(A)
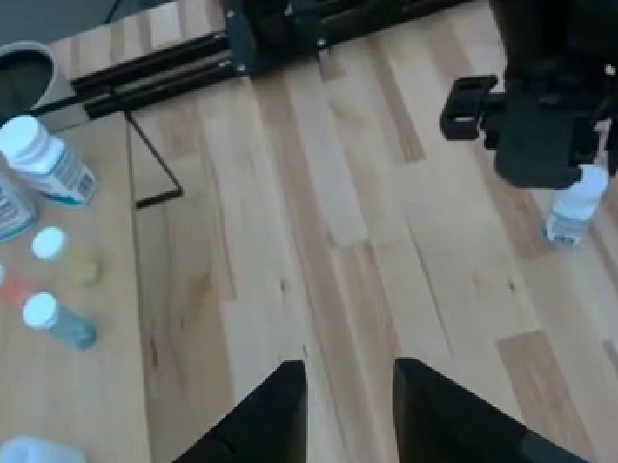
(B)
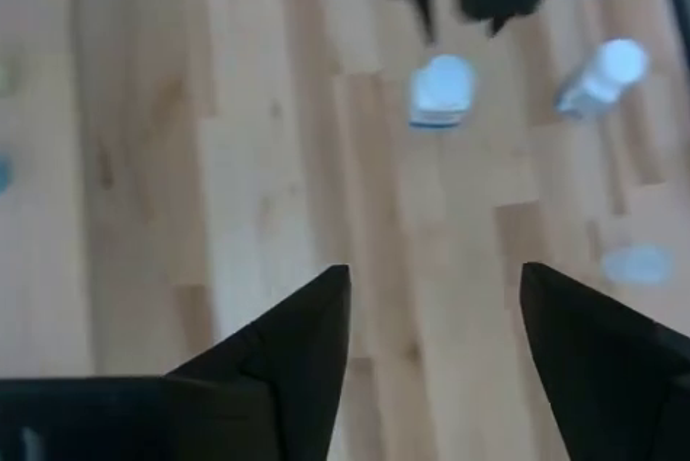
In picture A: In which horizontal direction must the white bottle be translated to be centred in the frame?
right
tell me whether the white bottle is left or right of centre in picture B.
right
